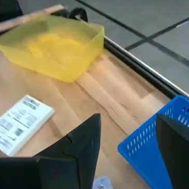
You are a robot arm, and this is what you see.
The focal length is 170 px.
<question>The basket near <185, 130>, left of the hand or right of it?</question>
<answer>Right, that's it.</answer>
